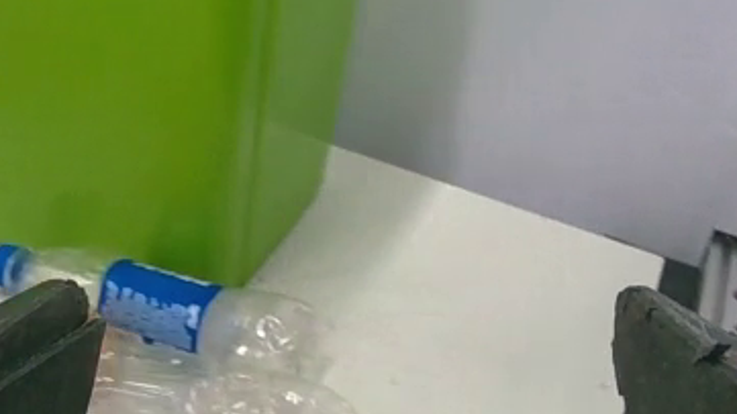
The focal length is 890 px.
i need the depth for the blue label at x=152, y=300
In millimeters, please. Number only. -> 558
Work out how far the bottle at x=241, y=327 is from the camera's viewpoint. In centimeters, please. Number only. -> 55.1
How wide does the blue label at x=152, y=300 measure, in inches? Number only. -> 1.7
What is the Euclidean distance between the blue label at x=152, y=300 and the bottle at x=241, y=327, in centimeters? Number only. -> 6.0
